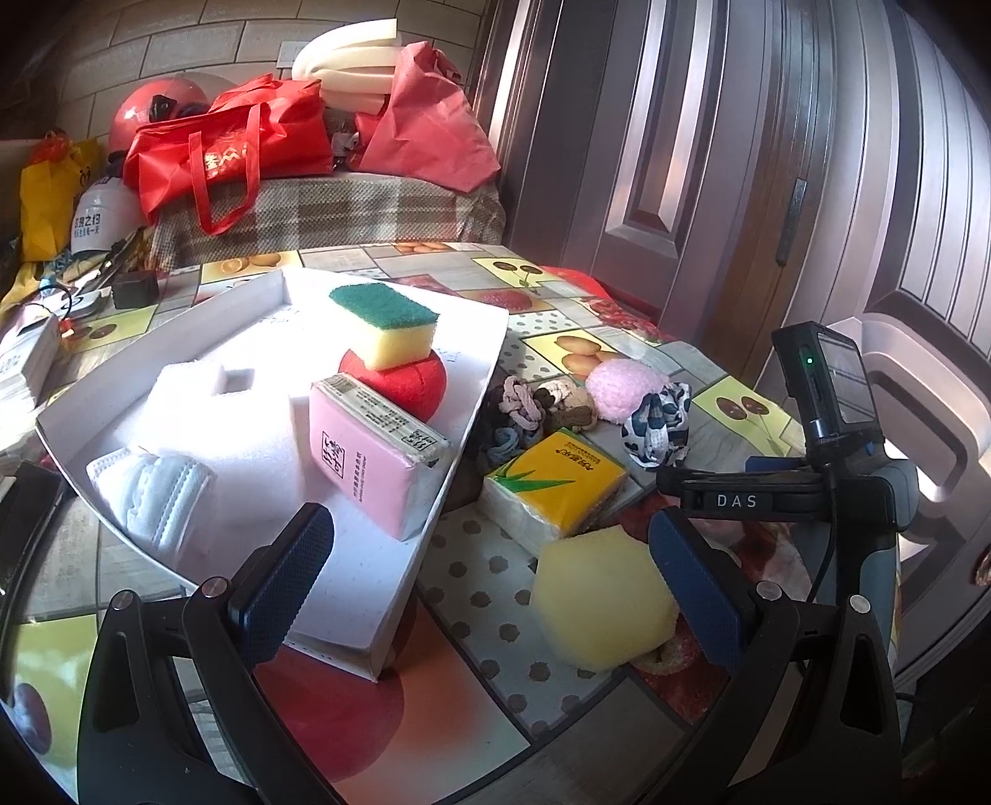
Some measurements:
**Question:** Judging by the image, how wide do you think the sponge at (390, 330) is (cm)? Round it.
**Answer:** 5 cm

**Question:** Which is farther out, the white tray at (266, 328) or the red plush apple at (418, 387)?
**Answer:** the white tray

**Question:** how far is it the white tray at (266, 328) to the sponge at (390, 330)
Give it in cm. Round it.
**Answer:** 21 cm

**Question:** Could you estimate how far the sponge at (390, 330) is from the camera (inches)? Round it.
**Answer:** 7 in

